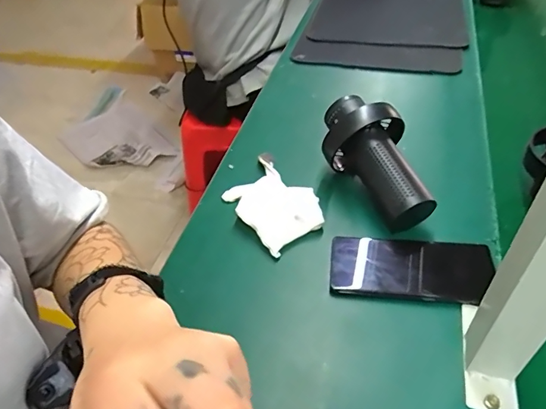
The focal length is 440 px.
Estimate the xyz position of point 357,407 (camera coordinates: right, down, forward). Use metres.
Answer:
(0.071, 0.171, 0.367)

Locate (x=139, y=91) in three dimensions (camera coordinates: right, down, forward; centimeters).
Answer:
(-63.0, -53.1, 204.5)

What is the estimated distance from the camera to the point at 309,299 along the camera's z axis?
1.443ft

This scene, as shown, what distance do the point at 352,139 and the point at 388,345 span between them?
24.2 cm

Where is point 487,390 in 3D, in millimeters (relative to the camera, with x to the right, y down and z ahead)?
(176, 153, 358)

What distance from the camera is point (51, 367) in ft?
0.90

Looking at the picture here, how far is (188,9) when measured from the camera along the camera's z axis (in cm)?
106.3

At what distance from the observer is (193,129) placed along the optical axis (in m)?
1.19

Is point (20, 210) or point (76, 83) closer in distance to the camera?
point (20, 210)

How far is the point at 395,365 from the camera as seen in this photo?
384 mm

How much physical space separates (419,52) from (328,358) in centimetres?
58.7

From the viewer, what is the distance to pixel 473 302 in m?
0.41

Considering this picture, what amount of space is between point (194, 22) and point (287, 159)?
0.59 m

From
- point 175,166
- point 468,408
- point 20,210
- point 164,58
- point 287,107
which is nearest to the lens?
point 20,210

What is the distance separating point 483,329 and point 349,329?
120mm

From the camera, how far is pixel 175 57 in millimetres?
2003

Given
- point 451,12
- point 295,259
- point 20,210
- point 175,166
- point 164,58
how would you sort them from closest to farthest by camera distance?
1. point 20,210
2. point 295,259
3. point 451,12
4. point 175,166
5. point 164,58

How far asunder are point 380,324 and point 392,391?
6.1 centimetres

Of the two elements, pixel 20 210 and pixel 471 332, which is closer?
pixel 20 210

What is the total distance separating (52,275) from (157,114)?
1.67 metres

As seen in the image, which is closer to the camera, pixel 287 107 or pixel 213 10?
pixel 287 107

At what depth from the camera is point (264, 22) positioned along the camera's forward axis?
99.7 centimetres

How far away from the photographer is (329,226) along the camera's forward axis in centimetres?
49.8
